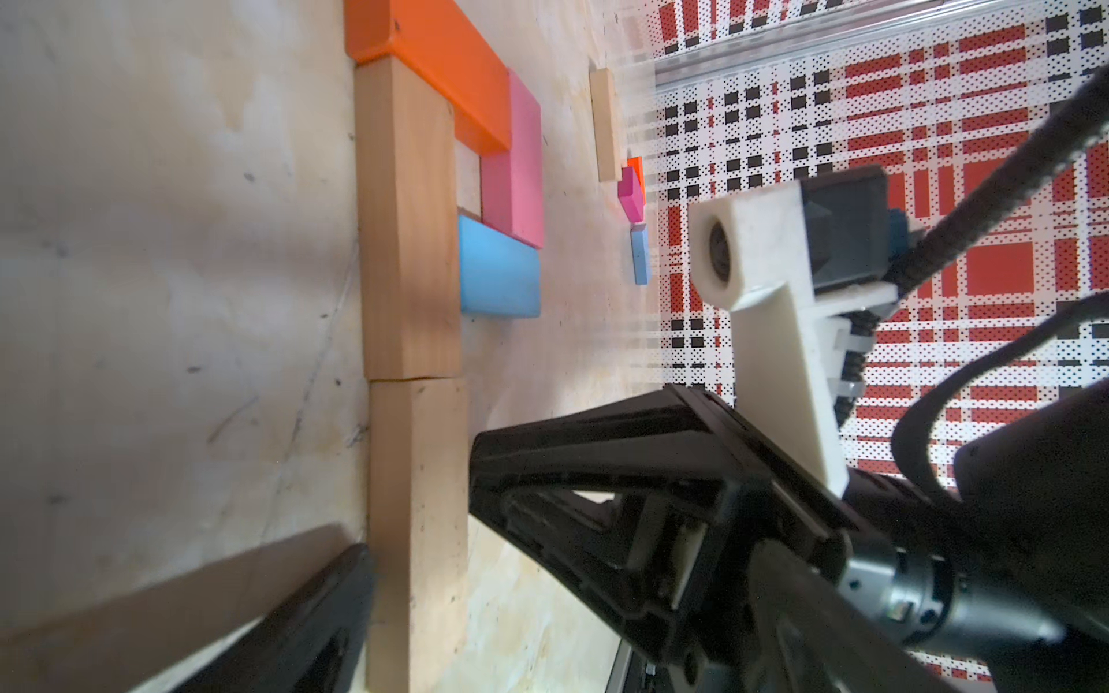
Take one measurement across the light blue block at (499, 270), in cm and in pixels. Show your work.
Actual span ≈ 2.8 cm
Opposite edges: (499, 232), (499, 316)
Span in the image = 316 - 232 = 84 px
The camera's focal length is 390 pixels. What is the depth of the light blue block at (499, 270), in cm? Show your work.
Distance = focal length * actual span / span in the image = 390 * 2.8 / 84 = 13.0 cm
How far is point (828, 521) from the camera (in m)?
0.107
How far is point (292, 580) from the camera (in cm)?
8.2
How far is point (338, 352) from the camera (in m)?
0.094
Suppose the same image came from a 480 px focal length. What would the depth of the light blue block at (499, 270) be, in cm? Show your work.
Distance = focal length * actual span / span in the image = 480 * 2.8 / 84 = 16.0 cm
